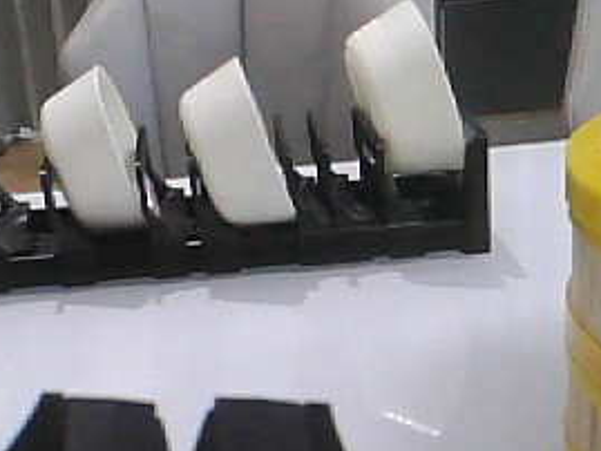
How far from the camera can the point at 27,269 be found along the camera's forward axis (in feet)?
2.299

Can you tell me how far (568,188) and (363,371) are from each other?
0.607 feet

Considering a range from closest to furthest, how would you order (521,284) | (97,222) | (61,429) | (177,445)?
(61,429) < (177,445) < (521,284) < (97,222)

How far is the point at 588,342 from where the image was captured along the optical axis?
0.429 meters

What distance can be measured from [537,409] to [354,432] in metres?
0.087

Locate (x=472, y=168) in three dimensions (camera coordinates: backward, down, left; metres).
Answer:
(-0.707, -0.036, -0.107)

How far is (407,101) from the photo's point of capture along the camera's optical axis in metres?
0.709

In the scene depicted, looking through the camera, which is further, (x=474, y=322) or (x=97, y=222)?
(x=97, y=222)

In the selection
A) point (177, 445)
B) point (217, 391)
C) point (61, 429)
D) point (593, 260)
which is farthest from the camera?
point (217, 391)

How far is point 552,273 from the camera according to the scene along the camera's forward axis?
0.684 m

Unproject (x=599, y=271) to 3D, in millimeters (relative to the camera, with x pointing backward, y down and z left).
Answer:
(-412, 17, -107)

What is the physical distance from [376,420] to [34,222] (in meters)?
0.344

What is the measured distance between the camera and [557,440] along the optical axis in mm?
504

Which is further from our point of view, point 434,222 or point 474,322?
point 434,222

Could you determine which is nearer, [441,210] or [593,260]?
[593,260]

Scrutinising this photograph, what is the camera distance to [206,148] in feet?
2.278

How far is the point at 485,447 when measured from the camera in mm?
502

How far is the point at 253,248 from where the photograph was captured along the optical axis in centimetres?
70.6

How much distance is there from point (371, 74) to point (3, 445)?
0.339m

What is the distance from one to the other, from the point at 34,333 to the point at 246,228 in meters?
0.158

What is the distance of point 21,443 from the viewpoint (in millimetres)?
101

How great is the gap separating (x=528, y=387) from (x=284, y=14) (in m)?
1.043

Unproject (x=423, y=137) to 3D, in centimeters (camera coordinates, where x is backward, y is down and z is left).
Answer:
(-71.5, -5.7, -7.8)
